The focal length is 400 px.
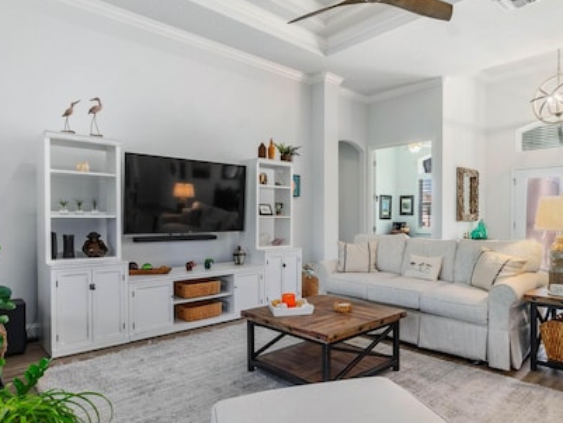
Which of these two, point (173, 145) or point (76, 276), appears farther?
point (173, 145)

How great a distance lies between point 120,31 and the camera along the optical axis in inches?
176

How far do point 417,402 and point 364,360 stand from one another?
1481 millimetres

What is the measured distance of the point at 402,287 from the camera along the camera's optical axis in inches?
142

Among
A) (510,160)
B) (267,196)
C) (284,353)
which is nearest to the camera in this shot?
(284,353)

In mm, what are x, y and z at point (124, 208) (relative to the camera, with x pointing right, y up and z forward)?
(-1550, 19, 4210)

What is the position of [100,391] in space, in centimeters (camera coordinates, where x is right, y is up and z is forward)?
(-122, -123, 284)

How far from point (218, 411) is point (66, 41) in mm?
3954

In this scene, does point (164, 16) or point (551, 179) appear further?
point (551, 179)

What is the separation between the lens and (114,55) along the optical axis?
174 inches

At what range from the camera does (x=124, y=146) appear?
14.6ft

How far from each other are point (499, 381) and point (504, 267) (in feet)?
3.24

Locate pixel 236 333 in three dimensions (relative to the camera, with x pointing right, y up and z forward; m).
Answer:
(-0.43, -1.23, 4.05)

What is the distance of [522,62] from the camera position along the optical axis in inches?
236

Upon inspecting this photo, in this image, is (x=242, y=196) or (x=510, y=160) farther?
(x=510, y=160)

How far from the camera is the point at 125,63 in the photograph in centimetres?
449

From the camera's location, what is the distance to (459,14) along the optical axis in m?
4.01

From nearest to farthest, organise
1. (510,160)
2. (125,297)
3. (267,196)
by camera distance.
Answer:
(125,297) < (267,196) < (510,160)

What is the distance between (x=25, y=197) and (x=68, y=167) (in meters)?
0.44

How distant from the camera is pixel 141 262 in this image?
4.54 m

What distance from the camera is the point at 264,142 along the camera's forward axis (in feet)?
18.6

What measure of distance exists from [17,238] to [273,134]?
3231 millimetres

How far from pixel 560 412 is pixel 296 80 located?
5140 millimetres
